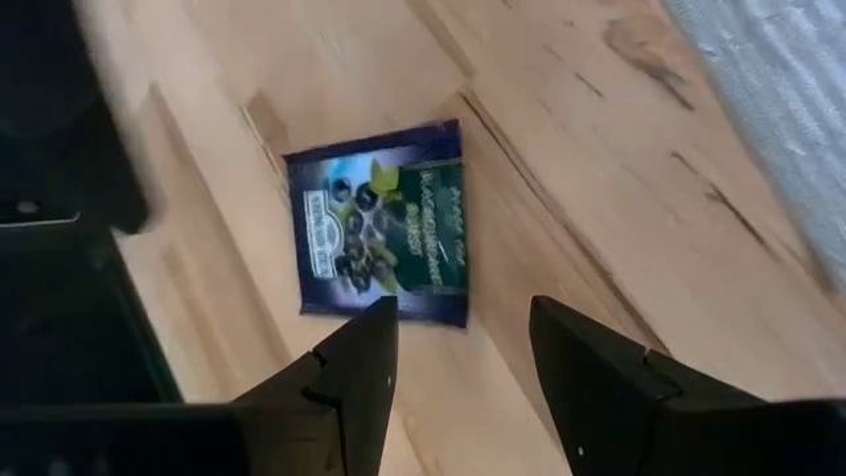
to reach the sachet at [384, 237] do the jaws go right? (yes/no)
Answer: no
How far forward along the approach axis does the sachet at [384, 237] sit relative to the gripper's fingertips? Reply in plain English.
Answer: The forward offset of the sachet at [384, 237] from the gripper's fingertips along the approach axis is 4.2 centimetres.
